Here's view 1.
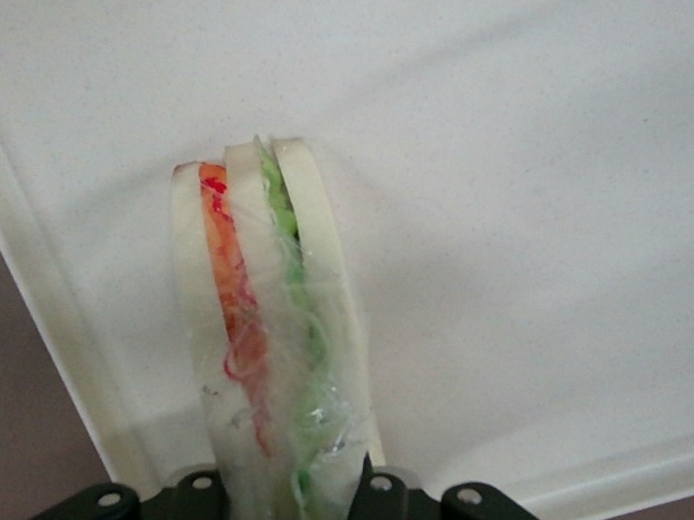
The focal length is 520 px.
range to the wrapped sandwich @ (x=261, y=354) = 0.13 metres
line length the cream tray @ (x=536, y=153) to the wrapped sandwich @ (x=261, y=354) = 0.12 metres
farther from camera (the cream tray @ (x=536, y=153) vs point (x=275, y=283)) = The cream tray @ (x=536, y=153)
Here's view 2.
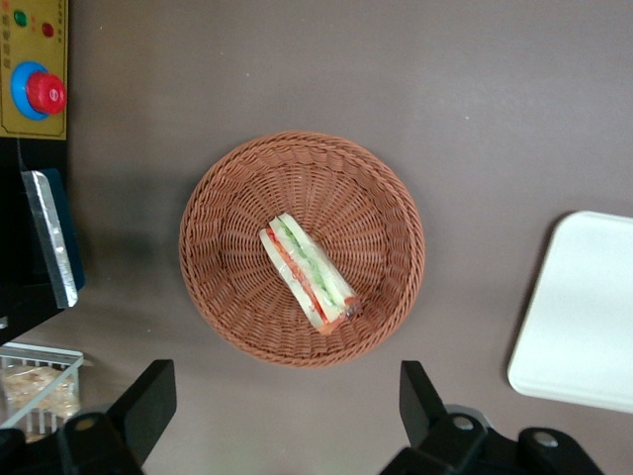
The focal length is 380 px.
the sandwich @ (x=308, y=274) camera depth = 0.42 metres
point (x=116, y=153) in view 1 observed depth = 0.18 metres
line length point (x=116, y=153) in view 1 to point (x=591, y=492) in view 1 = 0.23 metres
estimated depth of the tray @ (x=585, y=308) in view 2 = 0.51 metres
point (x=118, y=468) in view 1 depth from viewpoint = 0.20 metres
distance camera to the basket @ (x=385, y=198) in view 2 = 0.45 metres
